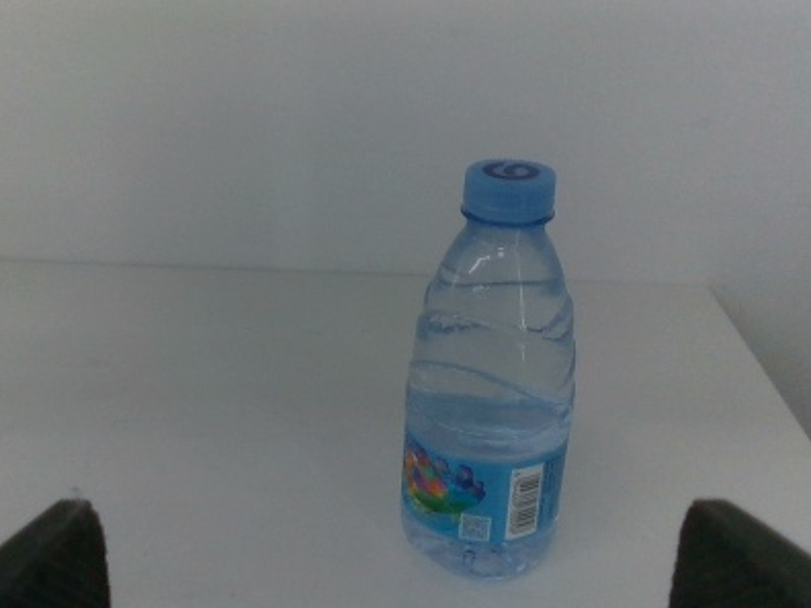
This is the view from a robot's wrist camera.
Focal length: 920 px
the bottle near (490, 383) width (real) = 6 centimeters
